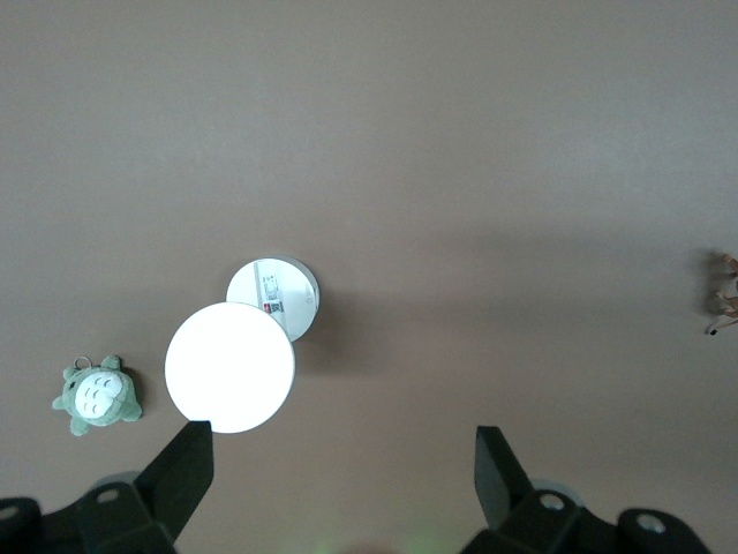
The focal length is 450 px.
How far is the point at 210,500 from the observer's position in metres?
0.689

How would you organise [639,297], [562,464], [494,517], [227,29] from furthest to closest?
[562,464] → [639,297] → [227,29] → [494,517]

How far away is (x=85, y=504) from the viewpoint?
0.102 metres

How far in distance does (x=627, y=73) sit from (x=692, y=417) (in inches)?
19.36

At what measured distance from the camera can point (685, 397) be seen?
64.3cm

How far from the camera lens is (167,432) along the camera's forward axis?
2.182 ft

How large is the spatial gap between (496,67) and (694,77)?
248mm

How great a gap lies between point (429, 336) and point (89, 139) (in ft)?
1.711

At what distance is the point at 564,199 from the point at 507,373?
25.2 centimetres

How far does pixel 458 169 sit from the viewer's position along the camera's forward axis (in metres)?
0.579

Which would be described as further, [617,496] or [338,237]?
[617,496]

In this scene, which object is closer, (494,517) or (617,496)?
(494,517)

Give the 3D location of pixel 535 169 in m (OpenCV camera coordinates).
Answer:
(0.212, -0.146, 0.578)

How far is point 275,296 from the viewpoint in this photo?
1.925ft

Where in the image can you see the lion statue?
[732,302]

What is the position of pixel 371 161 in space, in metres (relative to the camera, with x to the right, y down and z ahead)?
(-0.001, -0.156, 0.578)

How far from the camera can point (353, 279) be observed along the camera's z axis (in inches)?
24.10

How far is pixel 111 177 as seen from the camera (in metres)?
0.586
